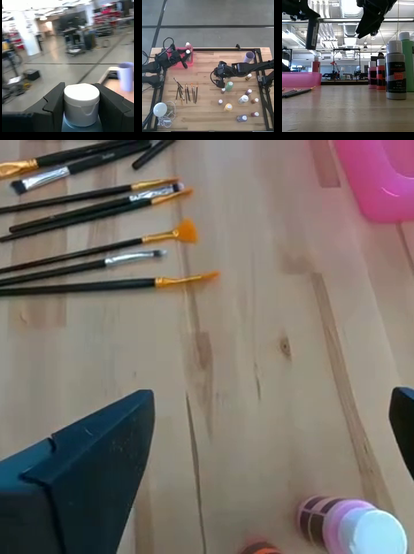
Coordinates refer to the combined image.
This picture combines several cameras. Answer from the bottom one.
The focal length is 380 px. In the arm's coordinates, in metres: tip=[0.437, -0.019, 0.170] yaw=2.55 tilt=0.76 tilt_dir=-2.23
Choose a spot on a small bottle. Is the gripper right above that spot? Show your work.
Small bottle: at (353, 525)
Spot straight below the gripper: (243, 463)
Error right in the image ~ 0.048 m
Error up in the image ~ -0.037 m
Image right, in the arm's axes = (cos(yaw), sin(yaw)) = (cos(2.55), sin(2.55)) = (-0.830, 0.558)
Image up, in the arm's axes = (-sin(yaw), cos(yaw)) = (-0.558, -0.830)
Move = error right * image right + error up * image up = 0.048 * (-0.830, 0.558) + (-0.037) * (-0.558, -0.830) = (-0.019, 0.057) m
Goal = tip + move = (0.437, -0.019) + (-0.019, 0.057) = (0.418, 0.038) m
Distance to move = sqrt((-0.019)**2 + 0.057**2) = 0.060 m
Lined up (within 0.02 m)? 0.060 >= 0.02, so no
